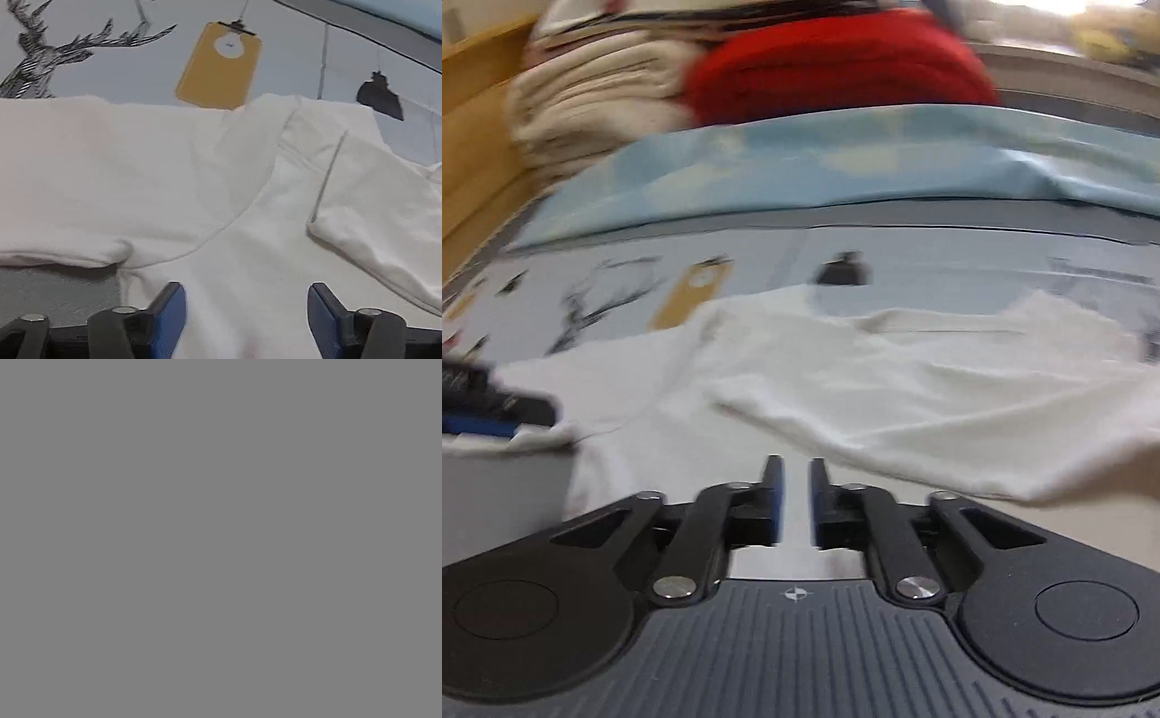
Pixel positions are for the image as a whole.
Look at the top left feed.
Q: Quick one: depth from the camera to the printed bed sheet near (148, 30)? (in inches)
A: 15.1 inches.
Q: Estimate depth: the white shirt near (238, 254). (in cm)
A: 28.8 centimeters.
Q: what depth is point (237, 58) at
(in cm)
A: 38.8 centimeters.
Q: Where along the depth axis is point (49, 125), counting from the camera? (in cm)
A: 30.7 centimeters.
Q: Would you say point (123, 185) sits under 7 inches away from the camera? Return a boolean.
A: False
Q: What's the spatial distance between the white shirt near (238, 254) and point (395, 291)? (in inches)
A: 5.0 inches.
